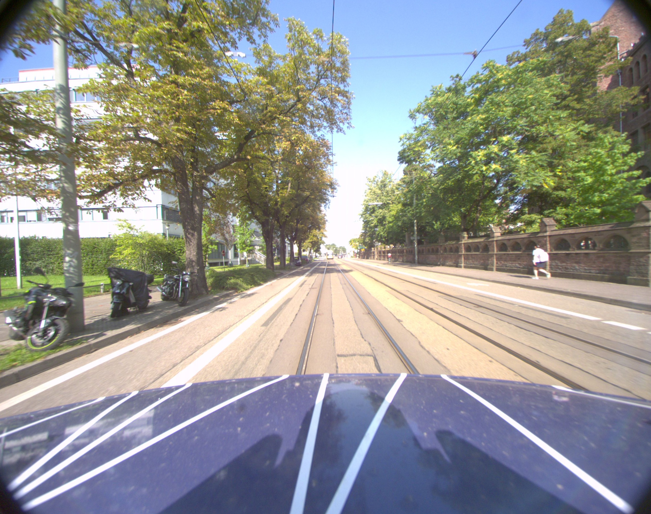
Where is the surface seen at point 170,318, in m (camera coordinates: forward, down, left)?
(6.36, 1.64, 4.35)

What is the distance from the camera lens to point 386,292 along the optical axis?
9.61 metres

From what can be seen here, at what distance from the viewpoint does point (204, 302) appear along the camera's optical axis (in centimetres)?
867

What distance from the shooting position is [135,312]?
6.35 m

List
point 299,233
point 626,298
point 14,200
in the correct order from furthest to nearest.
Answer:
point 299,233
point 14,200
point 626,298

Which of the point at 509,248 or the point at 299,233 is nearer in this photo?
the point at 509,248

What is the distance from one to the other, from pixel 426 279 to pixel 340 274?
286 inches

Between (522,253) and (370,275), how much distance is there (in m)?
8.85

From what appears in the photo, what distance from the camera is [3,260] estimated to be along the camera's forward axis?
1798 centimetres

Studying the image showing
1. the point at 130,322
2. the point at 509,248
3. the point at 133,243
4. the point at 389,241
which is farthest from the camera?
the point at 389,241

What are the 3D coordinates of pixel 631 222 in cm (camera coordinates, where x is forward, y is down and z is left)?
(941, -152, -1253)

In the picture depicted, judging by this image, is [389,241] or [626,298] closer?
[626,298]

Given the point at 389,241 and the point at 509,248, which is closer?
the point at 509,248

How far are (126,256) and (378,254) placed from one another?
42.5 meters

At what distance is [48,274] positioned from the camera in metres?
18.2

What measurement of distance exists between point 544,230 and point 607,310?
6.21 m

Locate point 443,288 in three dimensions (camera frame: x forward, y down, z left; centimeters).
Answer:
(1012, 131, -517)

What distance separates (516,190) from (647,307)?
17375mm

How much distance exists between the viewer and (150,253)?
1538cm

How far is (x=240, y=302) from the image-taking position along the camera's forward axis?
8.66 meters

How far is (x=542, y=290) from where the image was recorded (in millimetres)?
8767

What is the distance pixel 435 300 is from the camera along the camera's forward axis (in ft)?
25.9

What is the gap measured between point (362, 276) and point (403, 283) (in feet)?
14.6
